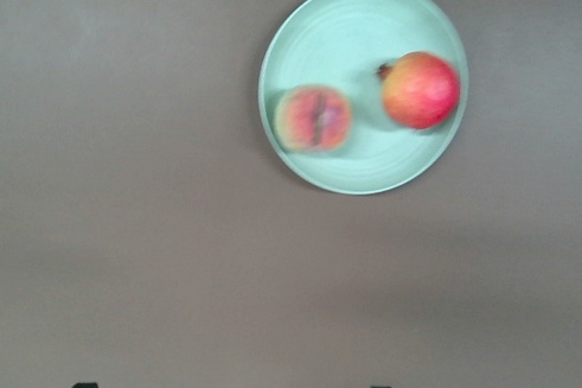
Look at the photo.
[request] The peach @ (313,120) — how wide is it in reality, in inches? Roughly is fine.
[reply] 3 inches
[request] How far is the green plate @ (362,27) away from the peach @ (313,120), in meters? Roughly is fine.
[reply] 0.15 meters
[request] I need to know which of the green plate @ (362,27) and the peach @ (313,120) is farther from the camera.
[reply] the green plate
